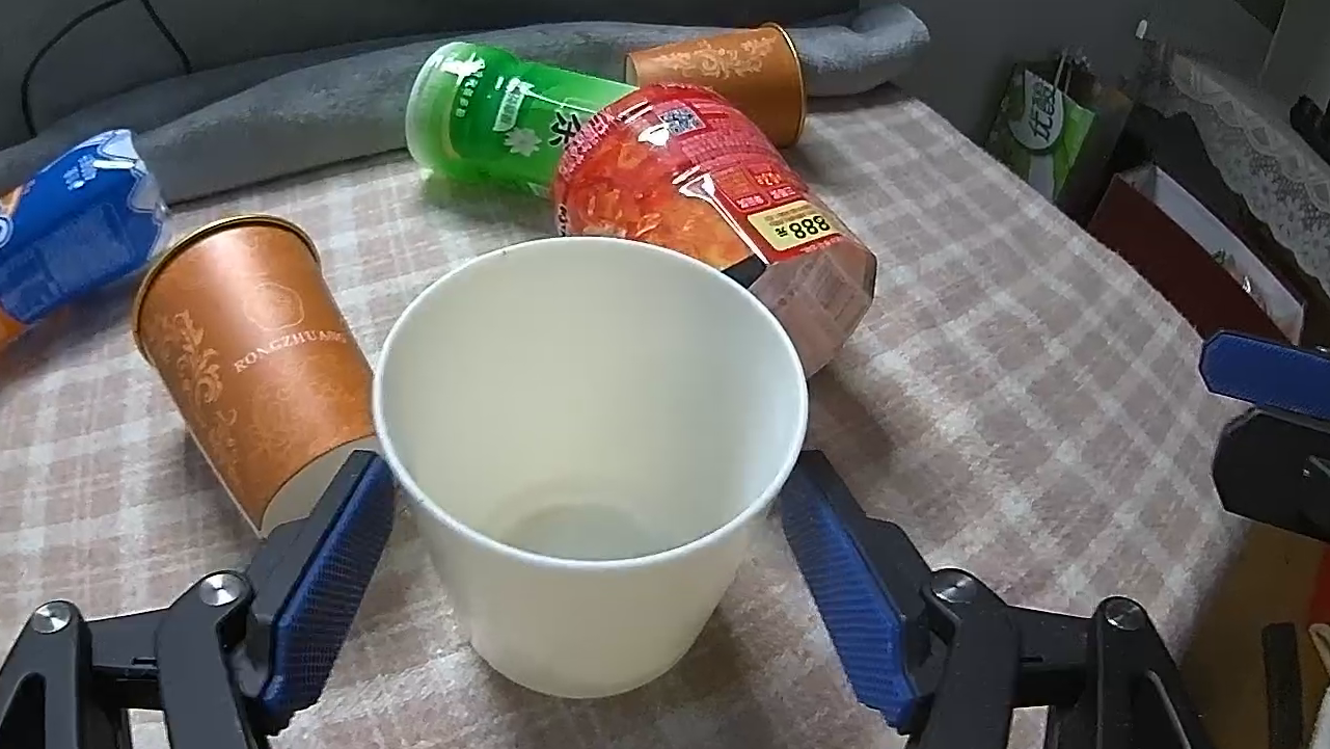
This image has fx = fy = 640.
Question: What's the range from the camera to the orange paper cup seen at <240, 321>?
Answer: Looks like 0.157 m.

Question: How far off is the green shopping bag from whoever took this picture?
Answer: Roughly 0.541 m.

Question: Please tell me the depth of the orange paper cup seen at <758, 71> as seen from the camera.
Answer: Approximately 0.302 m.

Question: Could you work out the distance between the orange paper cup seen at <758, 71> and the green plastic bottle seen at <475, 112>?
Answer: About 0.143 m apart.

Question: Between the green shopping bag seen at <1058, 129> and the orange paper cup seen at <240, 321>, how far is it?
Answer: Straight line: 0.741 m.

